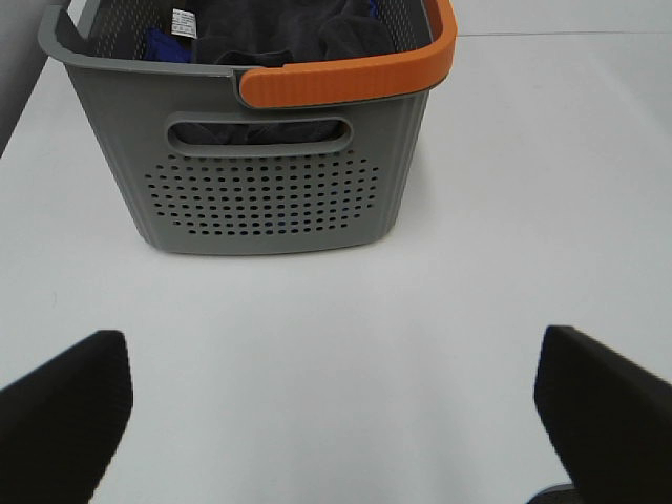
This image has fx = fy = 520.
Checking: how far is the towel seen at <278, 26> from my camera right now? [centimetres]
Around 58.8 centimetres
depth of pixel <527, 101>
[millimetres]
Around 615 millimetres
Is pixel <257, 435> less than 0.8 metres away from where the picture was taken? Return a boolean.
True
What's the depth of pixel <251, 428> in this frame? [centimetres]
Around 35.1 centimetres
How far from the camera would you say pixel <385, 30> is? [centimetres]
Around 49.3 centimetres
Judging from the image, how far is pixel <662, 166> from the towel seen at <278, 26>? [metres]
Around 0.438 metres
